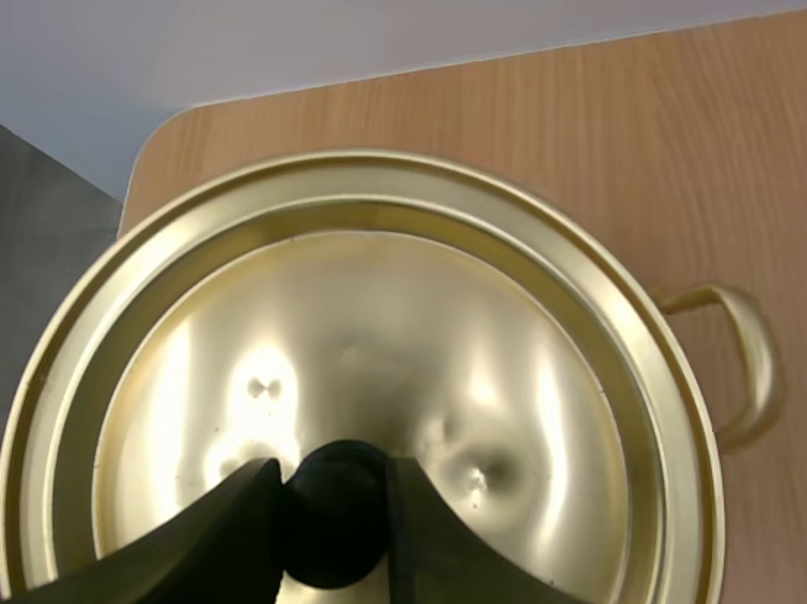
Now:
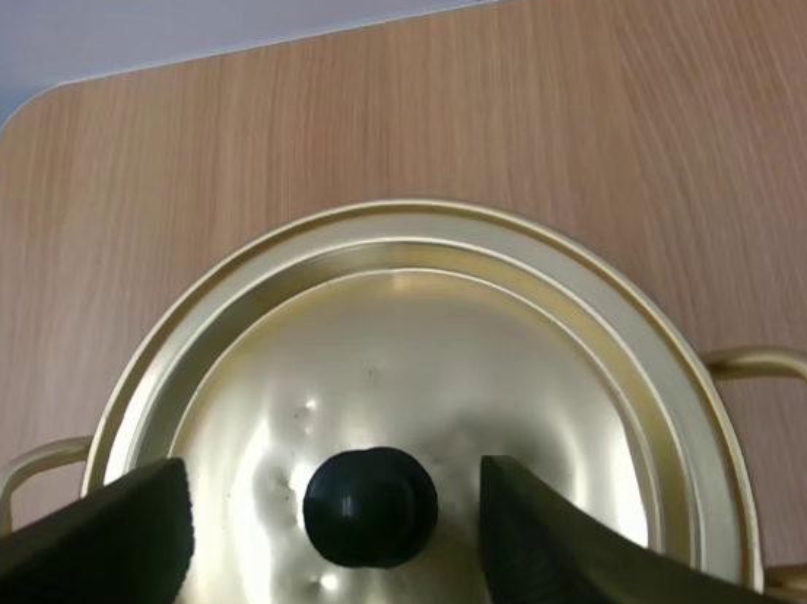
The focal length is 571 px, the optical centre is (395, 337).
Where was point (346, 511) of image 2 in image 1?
moved
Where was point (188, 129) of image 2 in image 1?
[297, 144]
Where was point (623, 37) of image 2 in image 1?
[658, 79]
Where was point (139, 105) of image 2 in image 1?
[257, 124]
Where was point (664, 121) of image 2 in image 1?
[688, 148]
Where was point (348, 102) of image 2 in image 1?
[427, 127]
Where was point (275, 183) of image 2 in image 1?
hidden
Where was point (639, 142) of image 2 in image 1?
[666, 164]
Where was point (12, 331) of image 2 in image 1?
hidden
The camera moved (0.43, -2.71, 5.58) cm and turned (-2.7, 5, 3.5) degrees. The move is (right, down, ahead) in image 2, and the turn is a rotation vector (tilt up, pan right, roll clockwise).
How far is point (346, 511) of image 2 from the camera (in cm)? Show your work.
In image 1: it moved, so can't triangulate
Depth by eye ≈ 12.3 cm
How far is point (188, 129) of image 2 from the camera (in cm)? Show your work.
In image 1: (297, 144)
Lens distortion: small
With the camera's turn undone = (297, 144) rotated by (2.7, -5, -3.5) degrees = (230, 117)
Disparity in x = 230 − 188 = 42 px
Pixels from centre = 230 − 395 = -165 px
Depth = (focal length × move right − pixels from centre × move ahead) / disparity = (571 × 0.43 − (-165) × 5.58) / 42 = (245.53 − (-920.7)) / 42 = 1166.23 / 42 = 27.8 cm
